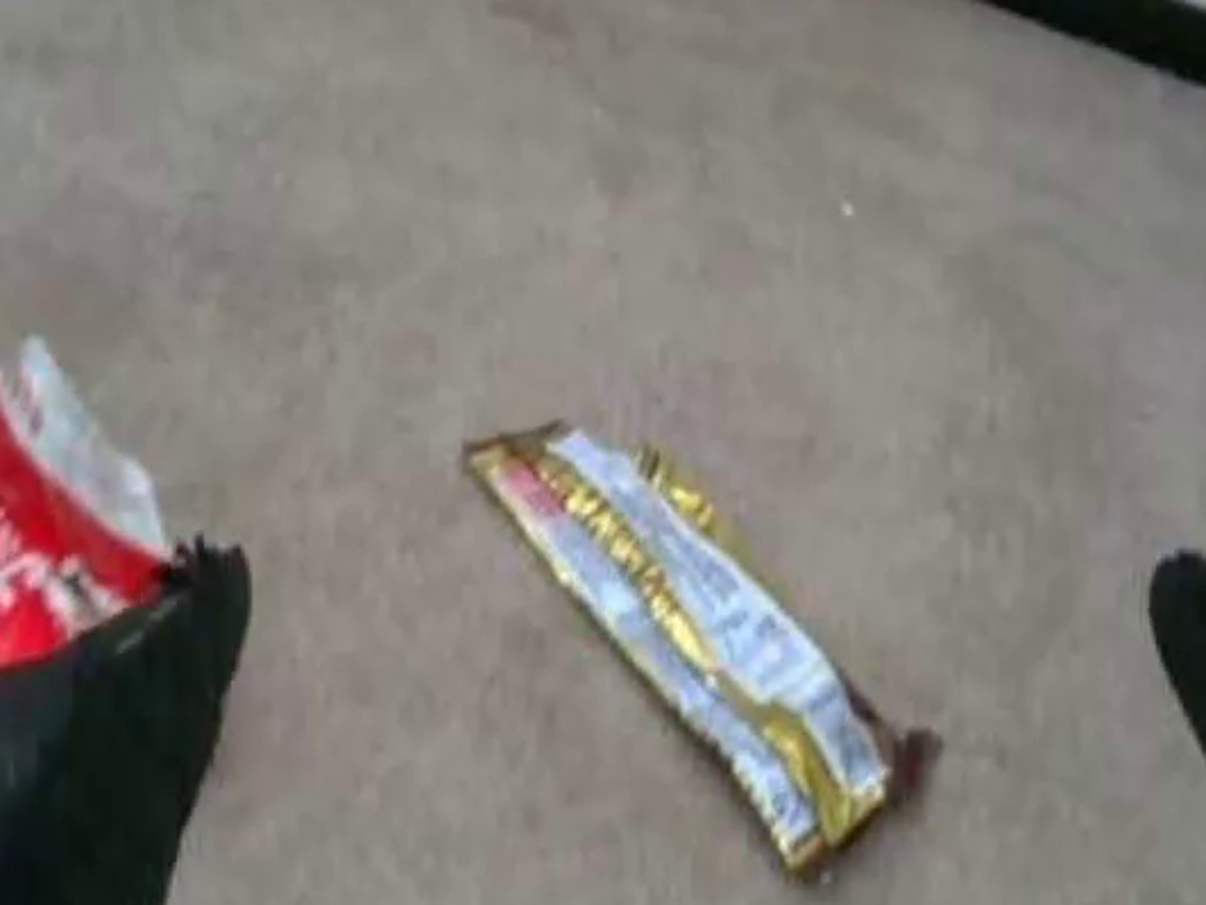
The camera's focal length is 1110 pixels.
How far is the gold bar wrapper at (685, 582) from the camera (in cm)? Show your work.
True size ≈ 18.6 cm
Opposite edges: (561, 425), (870, 817)
Size in pixels = √((870 − 561)² + (817 − 425)²) = 499 px
Distance from the camera = focal length × true size / size in pixels = 1110 × 18.6 / 499 = 41.4 cm
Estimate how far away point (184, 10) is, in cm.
70.7
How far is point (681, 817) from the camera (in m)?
0.363
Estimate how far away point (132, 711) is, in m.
0.097
